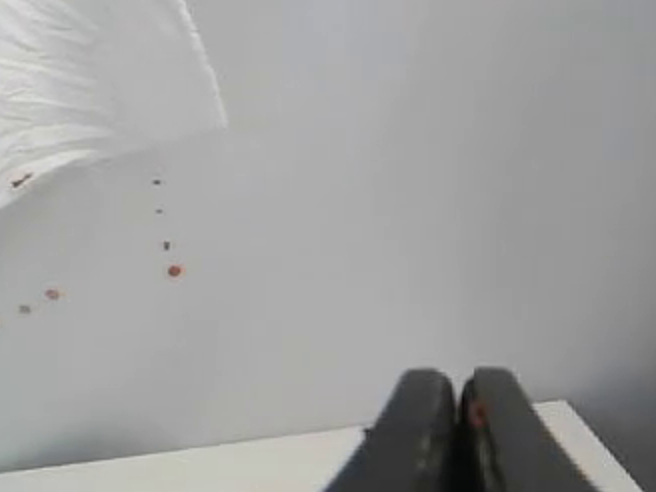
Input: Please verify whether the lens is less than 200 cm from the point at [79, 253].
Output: Yes.
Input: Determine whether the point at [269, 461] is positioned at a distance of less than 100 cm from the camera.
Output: Yes.
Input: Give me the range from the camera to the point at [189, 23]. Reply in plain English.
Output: Its depth is about 67.2 cm.
